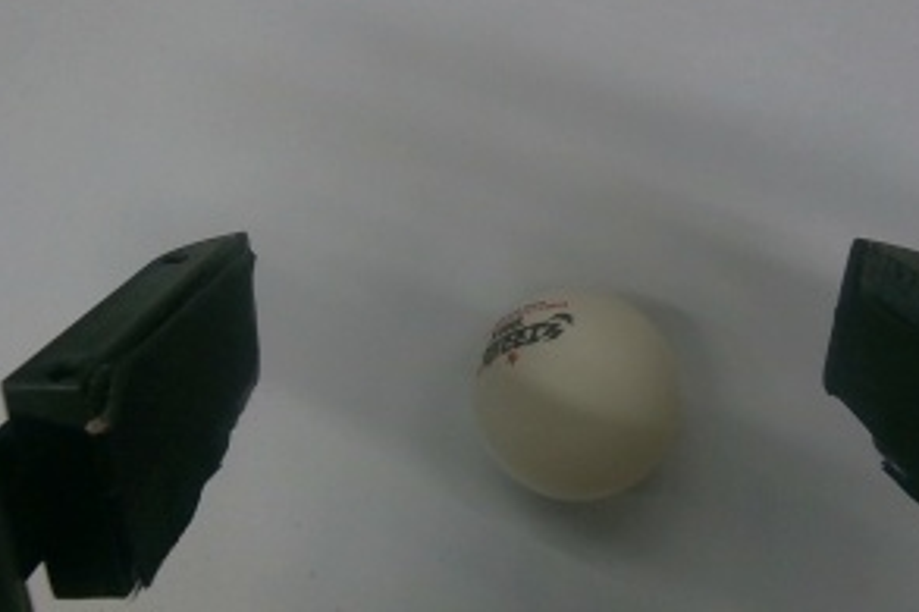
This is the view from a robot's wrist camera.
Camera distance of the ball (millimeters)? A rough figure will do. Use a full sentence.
The camera is separated from the ball by 120 millimeters.

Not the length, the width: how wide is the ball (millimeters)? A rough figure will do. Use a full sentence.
The ball is approximately 37 millimeters in width.

